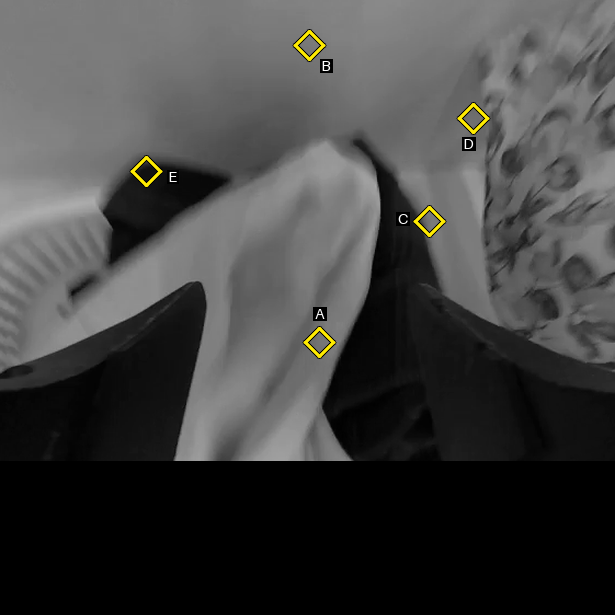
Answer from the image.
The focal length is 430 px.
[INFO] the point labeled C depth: 46 cm.
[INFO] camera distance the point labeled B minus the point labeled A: 7 cm.
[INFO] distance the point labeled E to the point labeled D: 28 cm.
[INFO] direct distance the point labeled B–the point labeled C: 26 cm.
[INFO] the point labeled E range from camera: 31 cm.
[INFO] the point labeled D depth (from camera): 39 cm.
